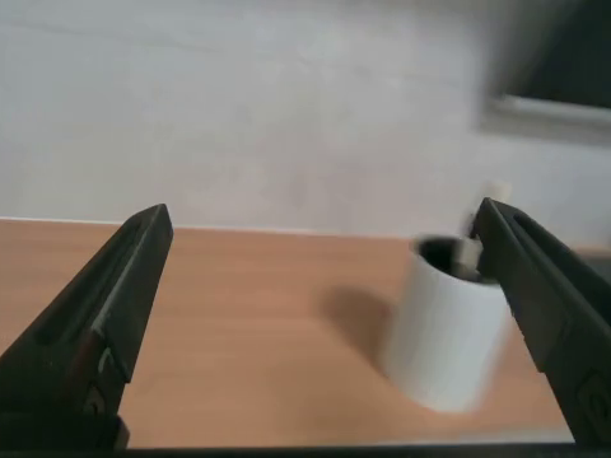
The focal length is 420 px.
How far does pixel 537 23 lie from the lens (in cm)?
97.5

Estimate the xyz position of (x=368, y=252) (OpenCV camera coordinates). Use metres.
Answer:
(0.151, 0.057, 1.009)

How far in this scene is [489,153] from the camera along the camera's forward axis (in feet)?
3.589

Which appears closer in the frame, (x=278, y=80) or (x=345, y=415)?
(x=345, y=415)

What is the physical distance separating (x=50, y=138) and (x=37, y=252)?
0.244 m

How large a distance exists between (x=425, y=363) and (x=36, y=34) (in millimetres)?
873

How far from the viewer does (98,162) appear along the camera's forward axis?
2.860 ft

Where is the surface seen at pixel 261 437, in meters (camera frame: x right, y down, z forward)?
(-0.052, 0.244, 0.481)

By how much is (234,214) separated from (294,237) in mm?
154

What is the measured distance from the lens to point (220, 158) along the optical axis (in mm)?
931

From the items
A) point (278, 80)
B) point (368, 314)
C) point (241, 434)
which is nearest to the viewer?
point (241, 434)

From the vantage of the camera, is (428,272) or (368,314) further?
(368,314)

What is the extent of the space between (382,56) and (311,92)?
17.6cm

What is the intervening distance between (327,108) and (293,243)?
0.318 m

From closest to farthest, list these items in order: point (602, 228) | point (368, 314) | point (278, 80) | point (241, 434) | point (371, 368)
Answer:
1. point (241, 434)
2. point (371, 368)
3. point (368, 314)
4. point (278, 80)
5. point (602, 228)

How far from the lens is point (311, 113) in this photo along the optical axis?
3.074ft

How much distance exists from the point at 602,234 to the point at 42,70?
5.164 ft

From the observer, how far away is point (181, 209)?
3.036 ft

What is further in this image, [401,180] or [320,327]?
[401,180]

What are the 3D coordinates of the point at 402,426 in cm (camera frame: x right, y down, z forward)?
(12.5, 25.5, 53.2)

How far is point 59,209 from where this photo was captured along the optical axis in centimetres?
89.2

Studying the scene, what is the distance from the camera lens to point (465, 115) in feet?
3.380

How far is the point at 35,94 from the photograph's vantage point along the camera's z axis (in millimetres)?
792
